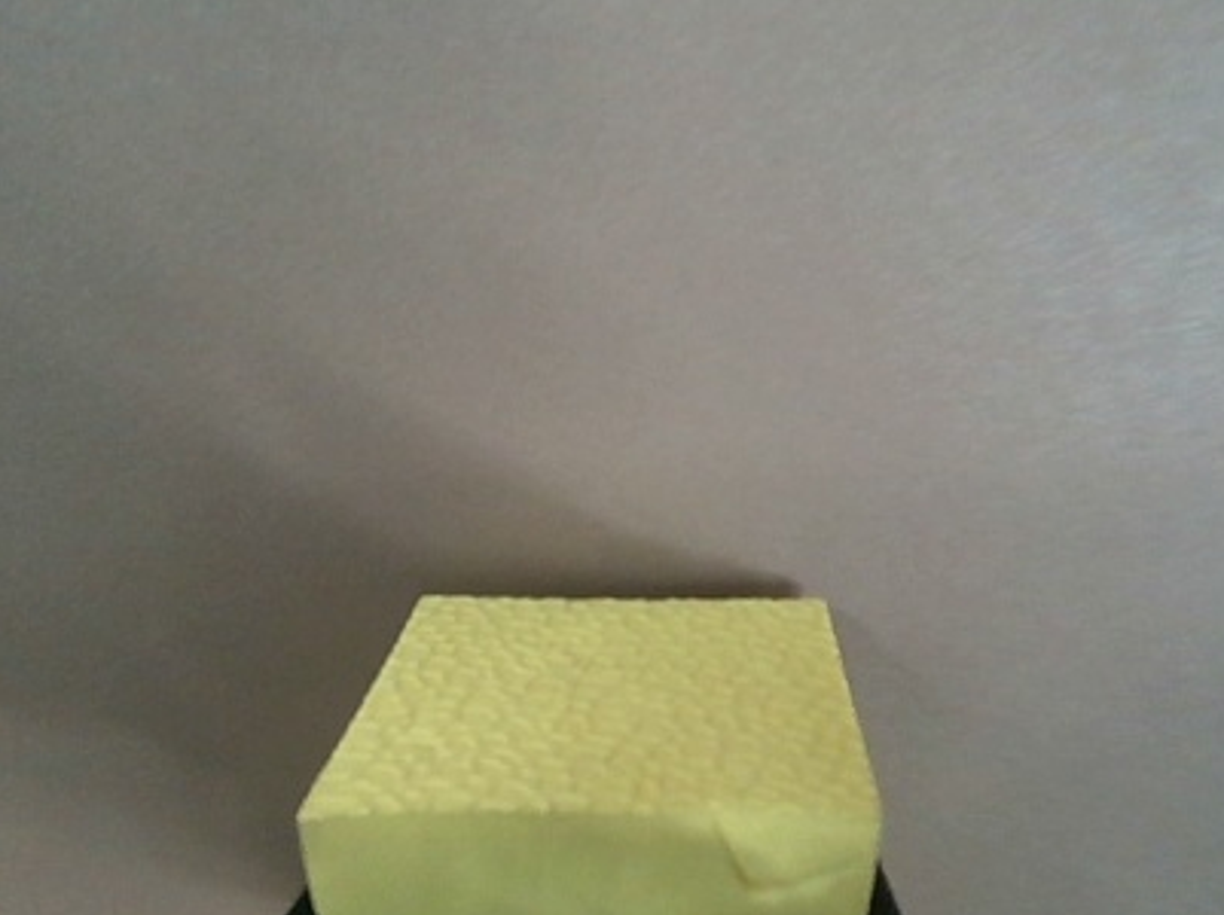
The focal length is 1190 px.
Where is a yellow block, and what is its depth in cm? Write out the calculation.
Location: (590, 818)
Edges: (315, 895), (868, 895)
Apparent span = 868 − 315 = 553 px
Real span ≈ 5.8 cm
Depth = focal length × real span / apparent span = 1190 × 5.8 / 553 = 12.5 cm
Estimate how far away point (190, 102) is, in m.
0.159
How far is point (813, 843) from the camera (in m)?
0.122
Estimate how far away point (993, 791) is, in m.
0.188
